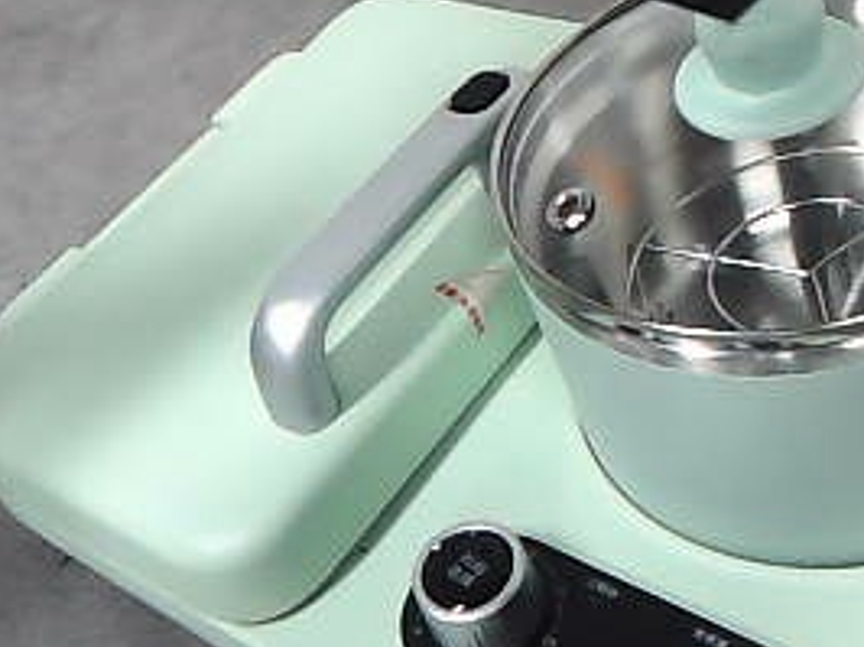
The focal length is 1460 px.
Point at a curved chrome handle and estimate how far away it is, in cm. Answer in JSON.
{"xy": [287, 343], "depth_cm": 42.6}
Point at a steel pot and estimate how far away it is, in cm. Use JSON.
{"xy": [842, 375], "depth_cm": 33.6}
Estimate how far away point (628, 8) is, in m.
0.424
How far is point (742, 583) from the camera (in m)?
0.392
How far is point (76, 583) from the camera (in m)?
0.542
